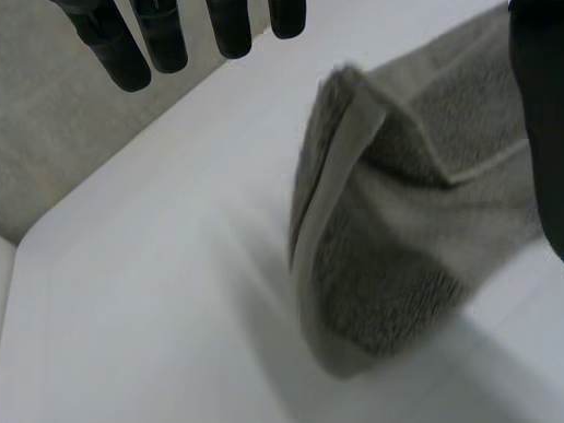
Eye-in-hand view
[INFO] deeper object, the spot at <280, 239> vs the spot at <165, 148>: spot at <165, 148>
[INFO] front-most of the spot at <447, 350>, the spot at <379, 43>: spot at <447, 350>
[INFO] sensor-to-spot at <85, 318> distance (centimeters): 37.8
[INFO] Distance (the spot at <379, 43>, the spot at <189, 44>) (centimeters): 29.9
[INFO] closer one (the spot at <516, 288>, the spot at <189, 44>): spot at <516, 288>
